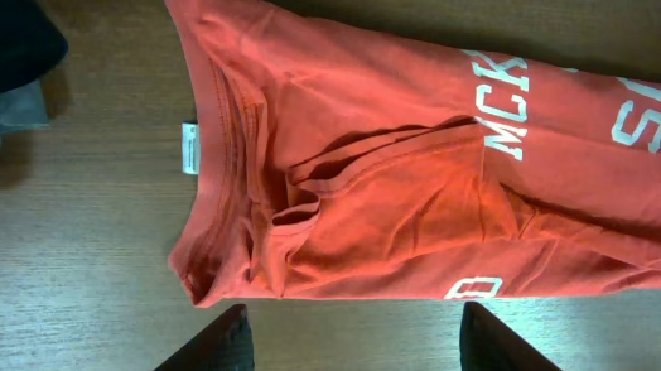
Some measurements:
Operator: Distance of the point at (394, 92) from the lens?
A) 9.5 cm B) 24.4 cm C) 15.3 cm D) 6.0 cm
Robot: B)
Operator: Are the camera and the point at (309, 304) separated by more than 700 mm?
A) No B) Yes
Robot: A)
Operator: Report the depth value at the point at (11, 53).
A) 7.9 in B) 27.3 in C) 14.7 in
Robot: A)
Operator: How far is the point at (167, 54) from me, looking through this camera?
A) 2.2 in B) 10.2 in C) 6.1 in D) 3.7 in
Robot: B)
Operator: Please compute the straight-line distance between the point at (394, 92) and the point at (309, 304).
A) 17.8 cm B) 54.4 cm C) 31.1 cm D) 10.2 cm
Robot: A)
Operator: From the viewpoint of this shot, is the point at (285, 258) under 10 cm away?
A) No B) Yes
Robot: A)
